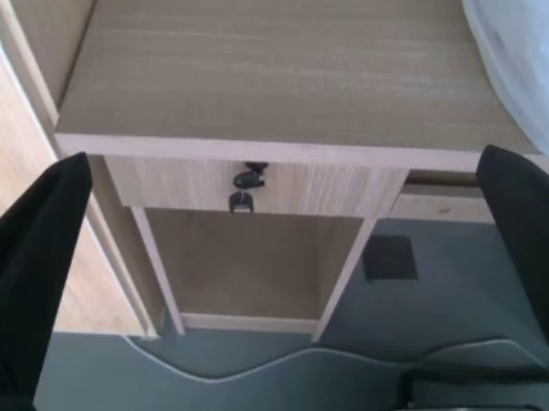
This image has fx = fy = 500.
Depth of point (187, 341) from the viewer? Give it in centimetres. About 102 cm.
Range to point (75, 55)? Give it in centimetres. About 46 cm.
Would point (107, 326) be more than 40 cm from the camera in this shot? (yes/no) Yes.
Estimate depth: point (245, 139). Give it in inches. About 16 in.
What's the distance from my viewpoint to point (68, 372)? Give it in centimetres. About 97 cm.
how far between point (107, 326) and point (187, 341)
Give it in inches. About 8 in.
